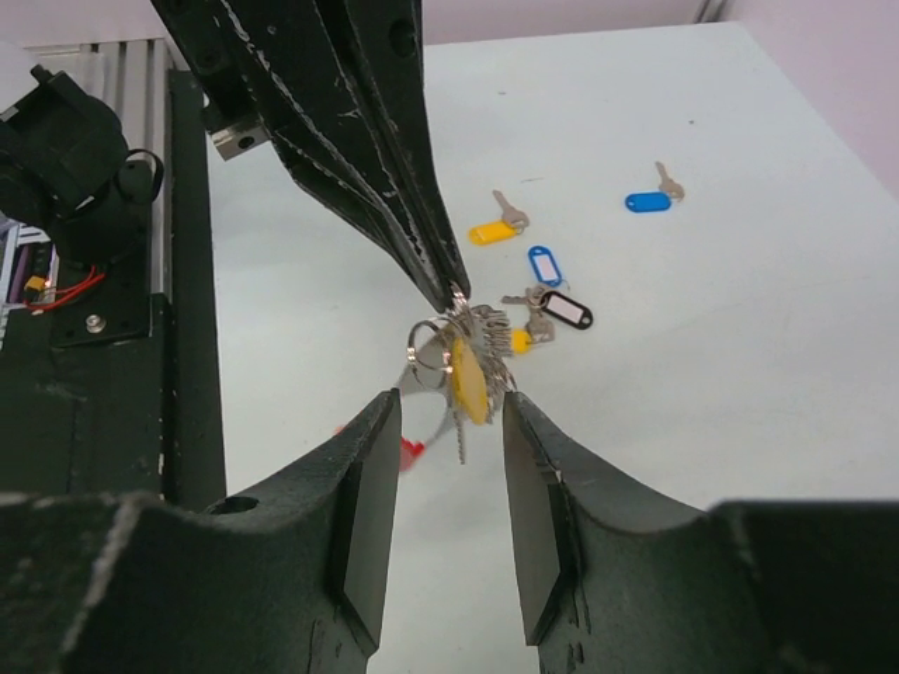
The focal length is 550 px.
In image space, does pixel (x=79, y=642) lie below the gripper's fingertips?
Yes

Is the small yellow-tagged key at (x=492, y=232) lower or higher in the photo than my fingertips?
Higher

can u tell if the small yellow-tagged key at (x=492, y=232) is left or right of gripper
Right

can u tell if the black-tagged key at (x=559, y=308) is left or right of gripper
Right

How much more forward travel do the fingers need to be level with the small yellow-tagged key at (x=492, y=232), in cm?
32.1 centimeters

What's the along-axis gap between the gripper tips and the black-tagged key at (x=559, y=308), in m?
0.237 meters

